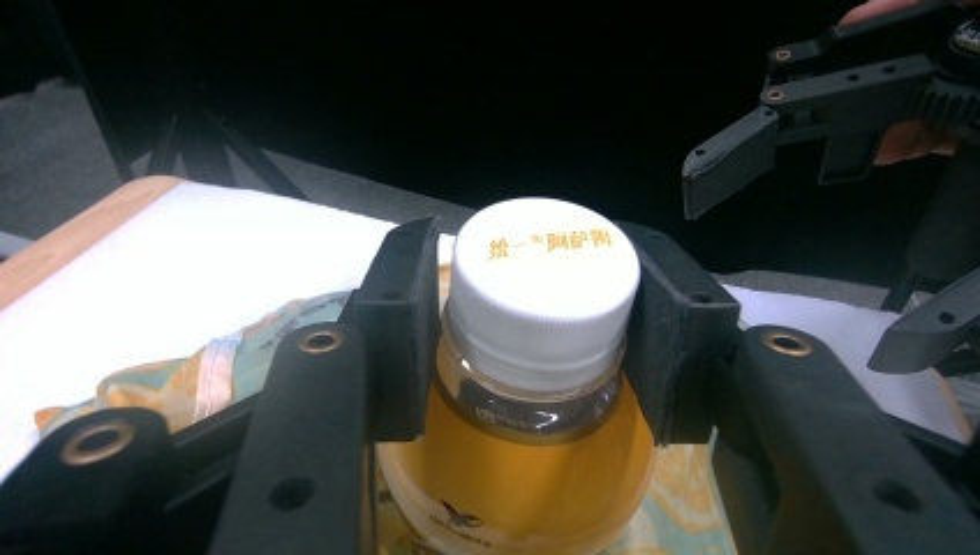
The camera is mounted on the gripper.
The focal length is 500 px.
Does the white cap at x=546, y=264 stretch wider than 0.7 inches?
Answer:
yes
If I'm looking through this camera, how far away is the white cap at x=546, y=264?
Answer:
Approximately 3.2 inches.
